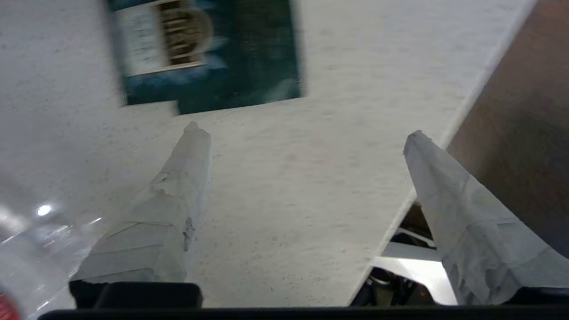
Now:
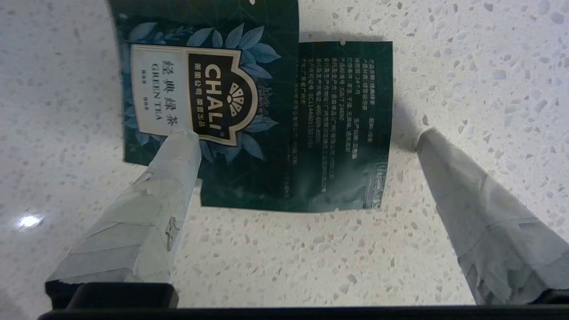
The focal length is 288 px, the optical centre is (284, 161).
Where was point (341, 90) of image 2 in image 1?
[258, 12]
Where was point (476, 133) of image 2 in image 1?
[361, 35]
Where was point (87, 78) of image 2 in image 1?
[77, 28]
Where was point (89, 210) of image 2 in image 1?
[95, 131]
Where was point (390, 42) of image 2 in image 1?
out of view
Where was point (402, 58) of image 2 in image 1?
out of view
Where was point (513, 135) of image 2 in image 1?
[387, 33]
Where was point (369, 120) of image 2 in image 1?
[281, 32]
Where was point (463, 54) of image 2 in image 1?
out of view
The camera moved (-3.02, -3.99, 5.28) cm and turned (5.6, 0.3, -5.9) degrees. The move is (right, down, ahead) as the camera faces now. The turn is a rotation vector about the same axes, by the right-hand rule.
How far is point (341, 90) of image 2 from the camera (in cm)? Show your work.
Match in image 1: (258, 12)
Lens distortion: small
With the camera's turn undone = (258, 12) rotated by (-5.6, -0.3, 5.9) degrees = (271, 44)
Shift in x = 271 − 341 = -70 px
Pixels from centre = 271 − 284 = -13 px
Depth = (focal length × move right − pixels from centre × move ahead) / shift = (288 × (-3.02) − (-13) × 5.28) / (-70) = (-869.76 − (-68.64)) / (-70) = -801.12 / (-70) = 11.4 cm
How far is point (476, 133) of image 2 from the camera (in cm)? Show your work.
Match in image 1: (361, 35)
Lens distortion: small
With the camera's turn undone = (361, 35) rotated by (-5.6, -0.3, 5.9) degrees = (367, 75)
Shift in x = 367 − 476 = -109 px
Pixels from centre = 367 − 284 = 83 px
Depth = (focal length × move right − pixels from centre × move ahead) / shift = (288 × (-3.02) − 83 × 5.28) / (-109) = (-869.76 − 438.24) / (-109) = -1308 / (-109) = 12.0 cm
